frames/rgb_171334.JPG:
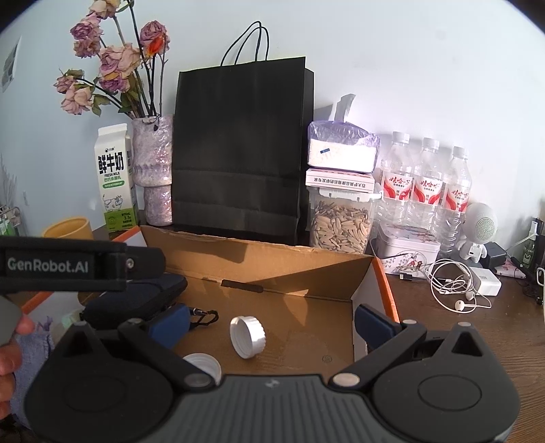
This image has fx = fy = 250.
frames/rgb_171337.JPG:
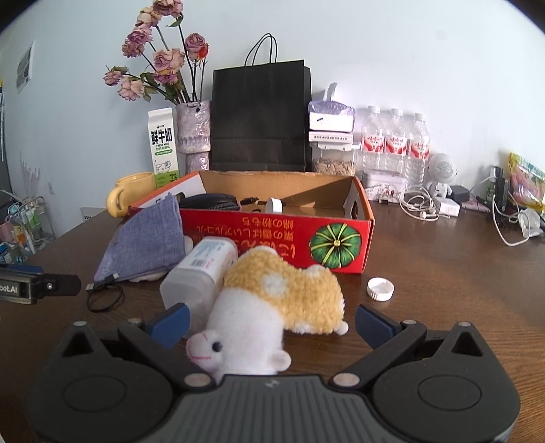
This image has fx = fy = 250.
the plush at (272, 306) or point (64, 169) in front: plush at (272, 306)
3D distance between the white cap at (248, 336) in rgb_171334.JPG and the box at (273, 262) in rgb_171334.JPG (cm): 12
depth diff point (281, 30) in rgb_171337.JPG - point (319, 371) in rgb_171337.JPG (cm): 34
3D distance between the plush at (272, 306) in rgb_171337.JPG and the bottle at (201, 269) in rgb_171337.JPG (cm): 6
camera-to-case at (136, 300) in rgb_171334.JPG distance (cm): 21
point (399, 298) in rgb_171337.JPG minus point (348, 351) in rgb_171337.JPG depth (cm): 6
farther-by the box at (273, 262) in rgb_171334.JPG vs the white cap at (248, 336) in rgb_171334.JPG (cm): 10
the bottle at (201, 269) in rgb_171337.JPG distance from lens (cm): 19
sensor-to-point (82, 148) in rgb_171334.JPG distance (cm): 64
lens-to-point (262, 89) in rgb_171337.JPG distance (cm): 54
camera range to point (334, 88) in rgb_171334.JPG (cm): 40
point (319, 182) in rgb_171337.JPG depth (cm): 47
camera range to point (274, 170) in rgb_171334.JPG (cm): 40
